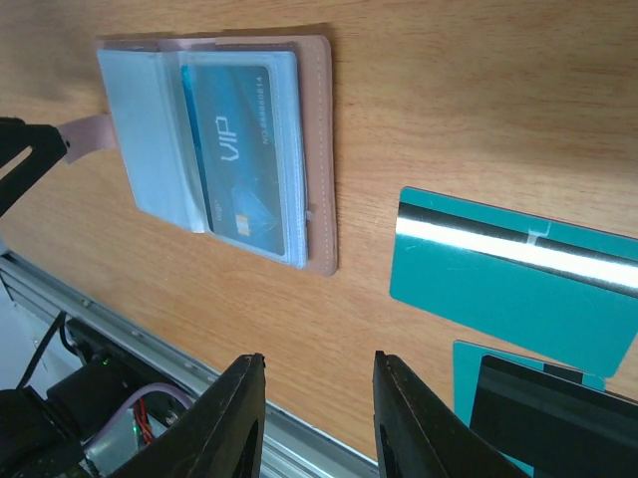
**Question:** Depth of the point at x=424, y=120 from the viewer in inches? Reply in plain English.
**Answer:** 5.4 inches, roughly.

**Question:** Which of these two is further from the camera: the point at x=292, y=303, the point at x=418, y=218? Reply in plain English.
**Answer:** The point at x=292, y=303 is deeper.

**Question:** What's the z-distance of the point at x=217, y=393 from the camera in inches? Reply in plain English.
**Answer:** 2.8 inches.

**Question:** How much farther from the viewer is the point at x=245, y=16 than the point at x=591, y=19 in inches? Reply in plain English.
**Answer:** About 2.3 inches.

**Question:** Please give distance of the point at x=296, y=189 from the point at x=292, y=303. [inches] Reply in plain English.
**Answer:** I'd say 3.1 inches.

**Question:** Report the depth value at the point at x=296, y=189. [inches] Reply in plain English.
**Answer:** It's 6.6 inches away.

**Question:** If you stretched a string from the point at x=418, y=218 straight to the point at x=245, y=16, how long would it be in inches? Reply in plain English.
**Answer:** They're about 4.3 inches apart.

